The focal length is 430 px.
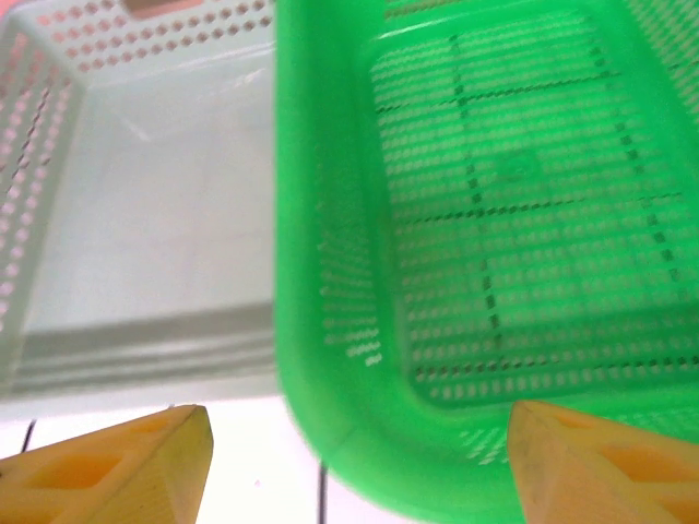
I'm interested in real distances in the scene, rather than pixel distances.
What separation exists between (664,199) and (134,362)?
0.345 m

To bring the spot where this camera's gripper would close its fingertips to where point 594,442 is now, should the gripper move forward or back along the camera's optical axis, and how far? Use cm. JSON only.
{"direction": "back", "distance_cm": 2.3}

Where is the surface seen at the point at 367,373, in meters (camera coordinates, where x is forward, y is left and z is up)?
(0.196, -0.008, -0.049)

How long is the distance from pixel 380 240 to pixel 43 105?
1.031 ft

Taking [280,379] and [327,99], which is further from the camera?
[327,99]

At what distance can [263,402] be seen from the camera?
256mm

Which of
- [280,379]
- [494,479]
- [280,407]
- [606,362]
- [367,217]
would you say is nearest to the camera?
[494,479]

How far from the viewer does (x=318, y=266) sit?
18.6cm

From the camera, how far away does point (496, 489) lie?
0.132 meters

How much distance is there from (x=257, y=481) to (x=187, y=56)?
35.9 centimetres

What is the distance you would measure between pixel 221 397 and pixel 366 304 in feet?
0.354

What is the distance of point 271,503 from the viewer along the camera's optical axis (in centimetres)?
23.2

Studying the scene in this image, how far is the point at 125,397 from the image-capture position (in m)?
0.274

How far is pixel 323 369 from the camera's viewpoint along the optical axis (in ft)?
0.537

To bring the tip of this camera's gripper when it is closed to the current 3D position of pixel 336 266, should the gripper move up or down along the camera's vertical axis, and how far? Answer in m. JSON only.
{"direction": "up", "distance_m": 0.034}

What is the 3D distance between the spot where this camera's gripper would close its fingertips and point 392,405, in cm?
11.5

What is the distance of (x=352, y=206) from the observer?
0.852 feet

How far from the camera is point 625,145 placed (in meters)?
0.272

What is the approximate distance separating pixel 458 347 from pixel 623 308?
9.1cm

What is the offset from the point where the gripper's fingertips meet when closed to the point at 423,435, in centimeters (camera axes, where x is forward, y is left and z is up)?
(7.6, -2.7, -3.2)

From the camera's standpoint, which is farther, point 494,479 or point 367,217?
point 367,217

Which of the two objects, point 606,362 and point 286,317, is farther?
point 606,362

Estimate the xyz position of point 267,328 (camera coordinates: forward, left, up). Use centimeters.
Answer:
(27.3, 5.2, -3.9)

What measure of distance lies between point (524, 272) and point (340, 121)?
147mm

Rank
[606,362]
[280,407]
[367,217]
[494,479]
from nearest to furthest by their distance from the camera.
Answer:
[494,479] < [606,362] < [280,407] < [367,217]

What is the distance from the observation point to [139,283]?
12.12 inches

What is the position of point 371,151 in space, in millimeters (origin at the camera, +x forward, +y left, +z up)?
(310, -16, 83)
